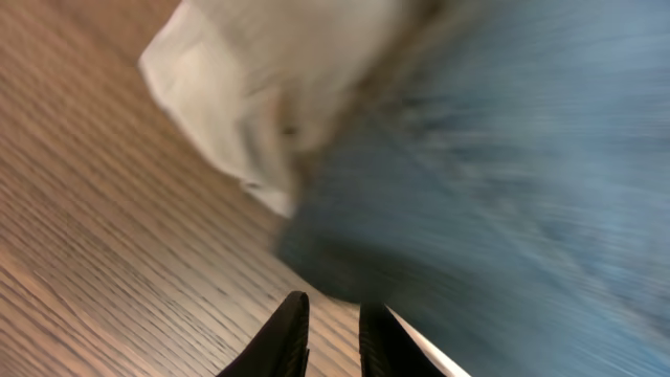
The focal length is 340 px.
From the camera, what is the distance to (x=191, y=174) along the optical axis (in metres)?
0.153

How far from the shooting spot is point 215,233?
157 mm

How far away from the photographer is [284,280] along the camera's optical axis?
0.158 metres

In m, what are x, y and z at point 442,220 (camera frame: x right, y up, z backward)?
(0.043, -0.013, -0.138)

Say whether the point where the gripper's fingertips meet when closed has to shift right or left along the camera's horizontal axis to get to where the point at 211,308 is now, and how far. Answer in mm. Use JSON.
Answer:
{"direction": "left", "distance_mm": 58}

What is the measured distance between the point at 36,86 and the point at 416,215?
0.176 m

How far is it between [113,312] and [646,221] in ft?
0.802

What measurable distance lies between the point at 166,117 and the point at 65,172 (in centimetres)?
5.6

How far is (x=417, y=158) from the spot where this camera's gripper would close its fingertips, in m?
0.070

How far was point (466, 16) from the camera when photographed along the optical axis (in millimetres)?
126

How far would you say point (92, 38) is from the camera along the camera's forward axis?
146mm

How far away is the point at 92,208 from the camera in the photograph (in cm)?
15.8

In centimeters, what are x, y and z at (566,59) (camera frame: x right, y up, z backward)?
(9.0, 5.1, -13.1)

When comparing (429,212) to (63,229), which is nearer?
(429,212)

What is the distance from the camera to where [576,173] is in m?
0.140

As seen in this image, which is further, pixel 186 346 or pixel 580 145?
pixel 186 346

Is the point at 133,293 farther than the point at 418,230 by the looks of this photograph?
Yes

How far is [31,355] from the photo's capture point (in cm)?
17.3

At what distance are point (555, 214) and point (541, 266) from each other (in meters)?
0.023

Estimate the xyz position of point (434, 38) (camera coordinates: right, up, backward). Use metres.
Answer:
(0.038, 0.057, -0.128)

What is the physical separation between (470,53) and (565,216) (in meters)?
0.078

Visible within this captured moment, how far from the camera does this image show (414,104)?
0.132 meters

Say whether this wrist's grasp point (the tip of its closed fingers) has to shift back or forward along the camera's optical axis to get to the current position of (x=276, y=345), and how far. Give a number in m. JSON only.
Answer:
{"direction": "back", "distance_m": 0.031}

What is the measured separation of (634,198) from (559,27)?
7.7 centimetres

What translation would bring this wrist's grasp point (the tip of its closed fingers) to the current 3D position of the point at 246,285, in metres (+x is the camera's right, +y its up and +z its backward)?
(-0.041, -0.011, -0.065)
